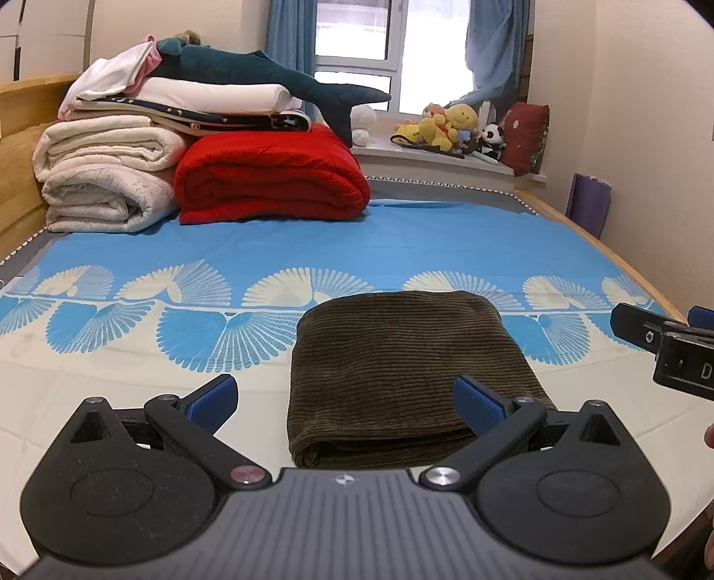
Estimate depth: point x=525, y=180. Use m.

1.442 metres

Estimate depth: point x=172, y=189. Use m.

0.885 metres

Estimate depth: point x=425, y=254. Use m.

0.841 metres

